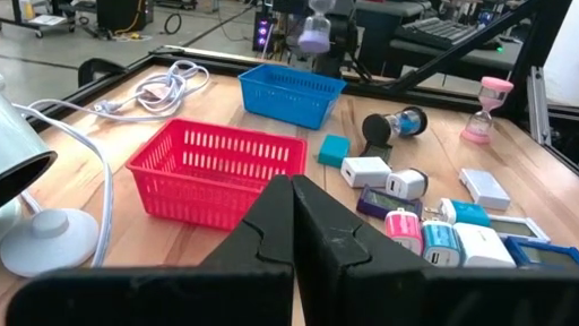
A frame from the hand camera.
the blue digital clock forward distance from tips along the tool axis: 18 cm
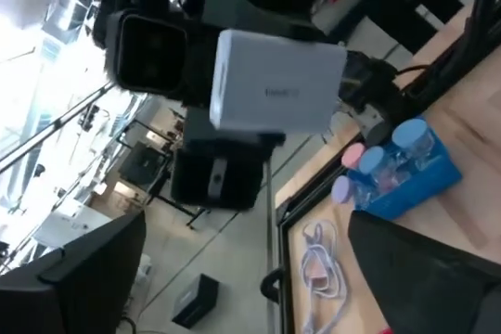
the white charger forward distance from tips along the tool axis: 2 cm
